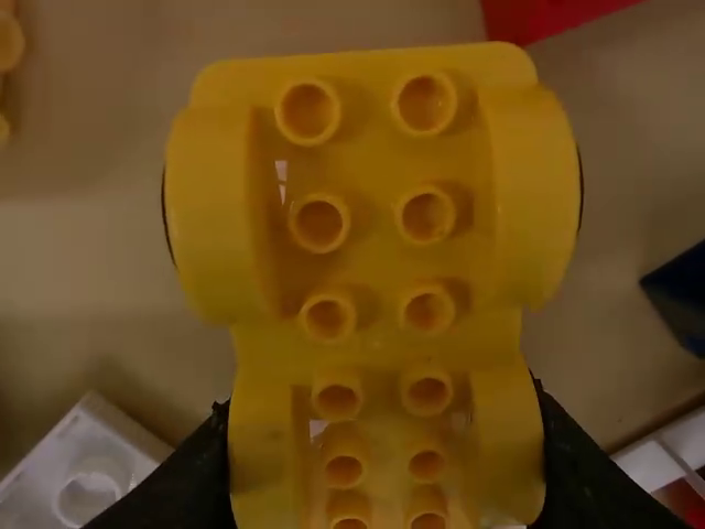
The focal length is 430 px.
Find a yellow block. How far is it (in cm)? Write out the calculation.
Pixel: (372, 206)
Edge pixels: (193, 305), (559, 280)
Size in the image = sqrt((559 - 193)^2 + (305 - 280)^2) = 367 px
Actual size ≈ 5.2 cm
Distance from the camera = focal length * actual size / size in the image = 430 * 5.2 / 367 = 6.1 cm
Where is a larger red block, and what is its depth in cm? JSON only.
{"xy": [522, 22], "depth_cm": 7.1}
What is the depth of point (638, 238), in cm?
9.3
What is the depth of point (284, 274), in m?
0.067
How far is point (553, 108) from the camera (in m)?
0.055
